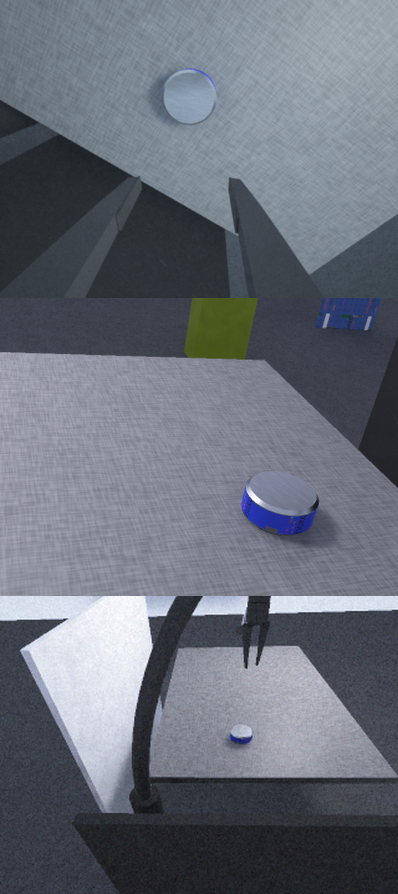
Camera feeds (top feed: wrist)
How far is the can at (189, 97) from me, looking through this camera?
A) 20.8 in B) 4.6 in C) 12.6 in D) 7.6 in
C) 12.6 in
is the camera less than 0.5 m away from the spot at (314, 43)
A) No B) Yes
B) Yes
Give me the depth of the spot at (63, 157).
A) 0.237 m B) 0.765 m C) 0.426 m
B) 0.765 m
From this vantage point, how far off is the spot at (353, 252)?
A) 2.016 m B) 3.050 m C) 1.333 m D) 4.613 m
C) 1.333 m
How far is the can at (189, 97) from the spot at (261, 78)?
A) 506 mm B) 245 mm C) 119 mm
C) 119 mm
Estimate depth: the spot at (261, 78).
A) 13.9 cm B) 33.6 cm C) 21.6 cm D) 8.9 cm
B) 33.6 cm
